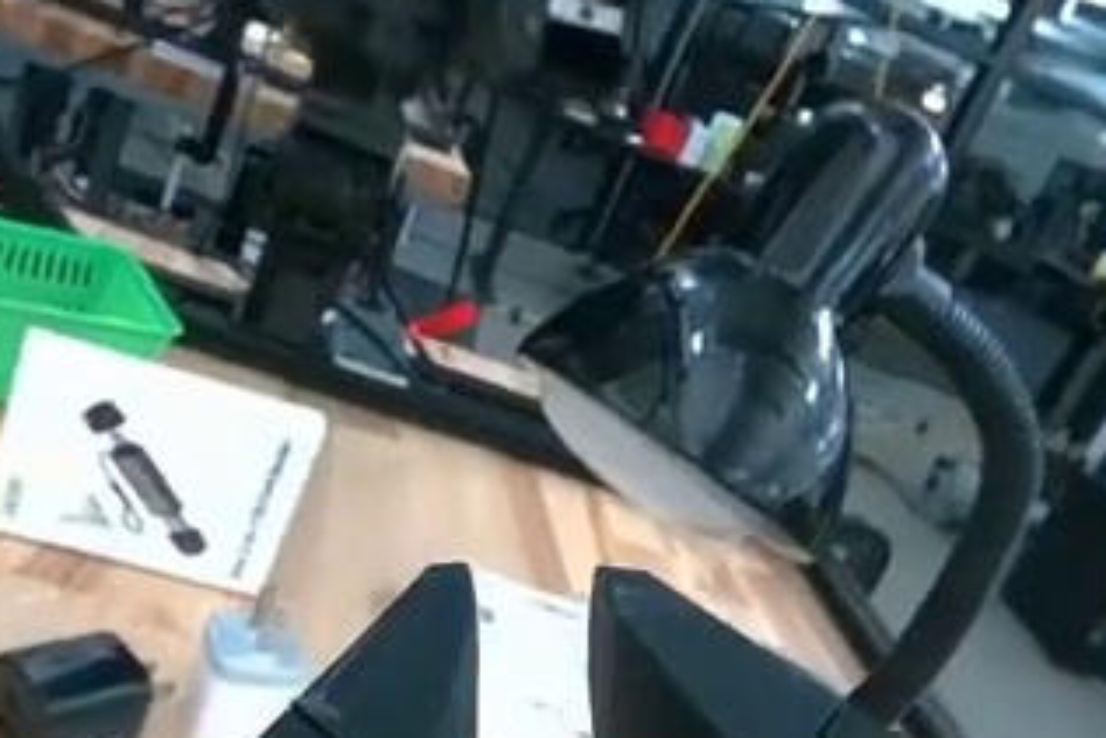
object width the white box at (152, 459):
11.4 centimetres.
